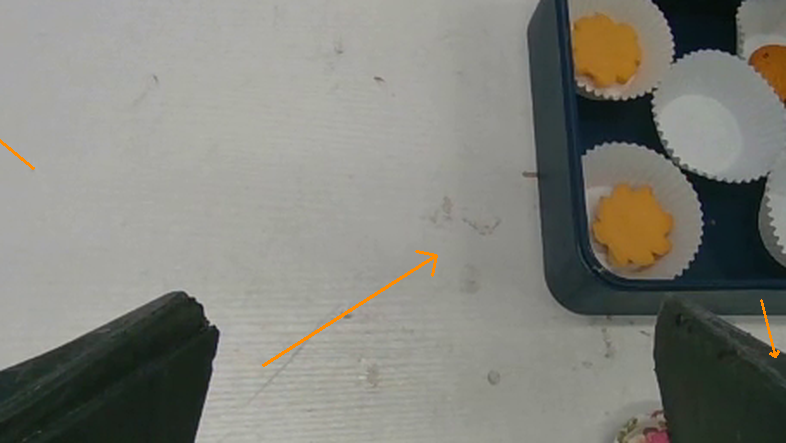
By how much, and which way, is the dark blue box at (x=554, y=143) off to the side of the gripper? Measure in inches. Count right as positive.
2.1
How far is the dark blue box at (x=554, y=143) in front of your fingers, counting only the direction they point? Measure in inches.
7.3
